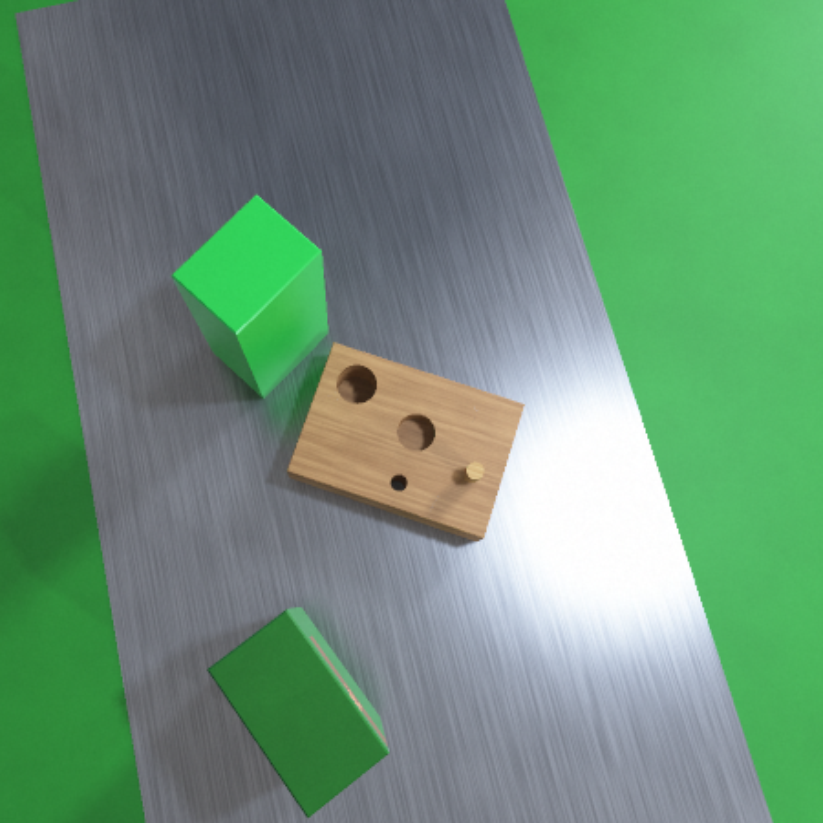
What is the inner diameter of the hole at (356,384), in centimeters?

2.1

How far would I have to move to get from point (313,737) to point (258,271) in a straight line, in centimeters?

18.6

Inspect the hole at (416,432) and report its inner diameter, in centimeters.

1.9

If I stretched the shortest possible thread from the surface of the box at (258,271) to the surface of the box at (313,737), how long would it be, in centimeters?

11.1

